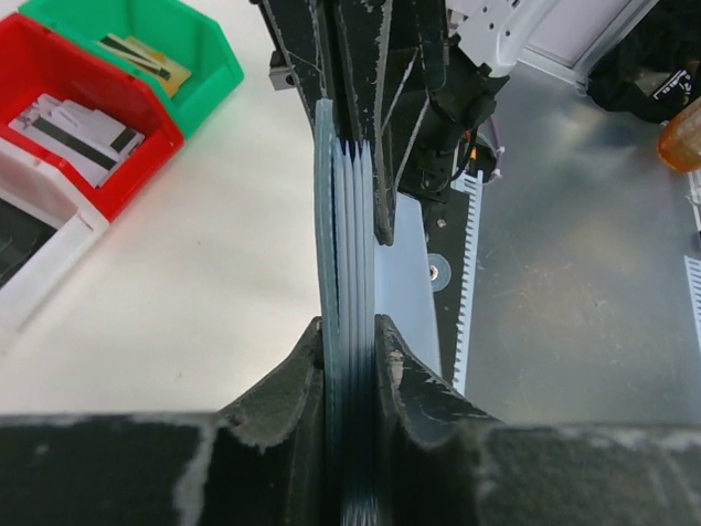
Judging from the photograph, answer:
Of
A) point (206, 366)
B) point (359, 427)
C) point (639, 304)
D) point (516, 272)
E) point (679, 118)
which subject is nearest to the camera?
point (359, 427)

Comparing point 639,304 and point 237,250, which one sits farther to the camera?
point 639,304

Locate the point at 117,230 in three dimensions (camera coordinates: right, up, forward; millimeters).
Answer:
(-225, 32, 464)

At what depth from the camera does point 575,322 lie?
1.899 ft

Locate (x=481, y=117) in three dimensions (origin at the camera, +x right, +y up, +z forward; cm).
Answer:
(14.9, 16.4, 53.7)

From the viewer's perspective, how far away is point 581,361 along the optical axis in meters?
0.555

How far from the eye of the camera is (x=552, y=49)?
31.58 inches

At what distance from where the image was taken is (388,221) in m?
0.173

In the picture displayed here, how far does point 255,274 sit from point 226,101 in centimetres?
22.8

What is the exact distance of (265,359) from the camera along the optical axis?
45.0 centimetres

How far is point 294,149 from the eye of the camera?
0.572m

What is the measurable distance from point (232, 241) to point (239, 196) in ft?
0.186

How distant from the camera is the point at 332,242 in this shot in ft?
0.412

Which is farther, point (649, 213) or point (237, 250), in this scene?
point (649, 213)

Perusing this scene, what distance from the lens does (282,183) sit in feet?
1.785

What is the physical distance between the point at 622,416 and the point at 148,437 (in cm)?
62.2

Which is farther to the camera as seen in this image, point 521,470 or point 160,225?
point 160,225

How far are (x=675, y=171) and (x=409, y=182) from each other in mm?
514

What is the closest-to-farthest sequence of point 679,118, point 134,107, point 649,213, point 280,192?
point 134,107
point 280,192
point 649,213
point 679,118

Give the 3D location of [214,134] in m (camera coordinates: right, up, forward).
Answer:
(-0.155, 0.147, 0.546)

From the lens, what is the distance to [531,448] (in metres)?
0.033

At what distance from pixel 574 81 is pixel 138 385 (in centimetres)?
81.0

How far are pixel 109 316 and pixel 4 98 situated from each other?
0.245m
